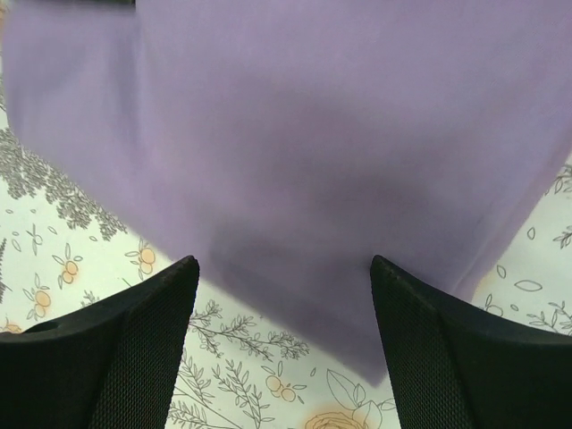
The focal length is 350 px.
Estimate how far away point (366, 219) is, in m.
0.168
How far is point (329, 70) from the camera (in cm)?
15.9
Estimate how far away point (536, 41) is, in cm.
13.7
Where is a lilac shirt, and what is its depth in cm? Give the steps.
Position in the image: (295, 133)
Edge pixels: (86, 192), (543, 192)
Span in pixels = 543 - 86 = 457 px
Physical span ≈ 24.3 cm
Depth = focal length * physical span / span in pixels = 350 * 24.3 / 457 = 18.6 cm
